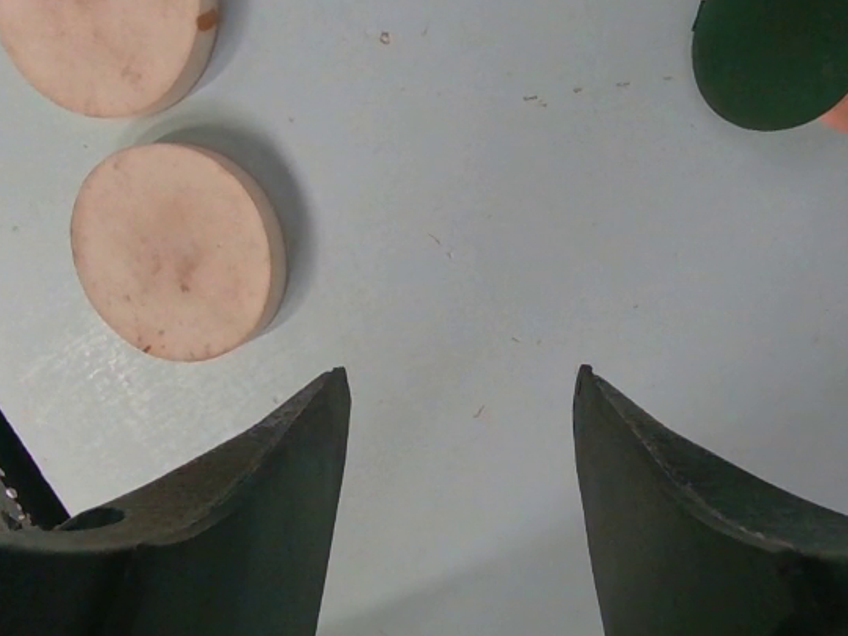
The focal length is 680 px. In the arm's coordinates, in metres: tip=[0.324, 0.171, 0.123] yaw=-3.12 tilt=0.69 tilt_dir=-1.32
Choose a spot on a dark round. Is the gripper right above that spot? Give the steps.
Dark round: at (785, 19)
Going straight down, the gripper lands at: (516, 291)
Error right in the picture: about 0.081 m
Error up in the picture: about 0.089 m
Picture right, in the arm's axes = (cos(yaw), sin(yaw)) = (cos(-3.12), sin(-3.12)) = (-1.000, -0.022)
Picture up, in the arm's axes = (-sin(yaw), cos(yaw)) = (0.022, -1.000)
Move = error right * picture right + error up * picture up = 0.081 * (-1.000, -0.022) + 0.089 * (0.022, -1.000) = (-0.079, -0.091) m
New position = tip + move = (0.324, 0.171) + (-0.079, -0.091) = (0.245, 0.080) m
Length of the move = sqrt((-0.079)^2 + (-0.091)^2) = 0.121 m
Lined up (within 0.02 m)? 0.121 >= 0.02, so no
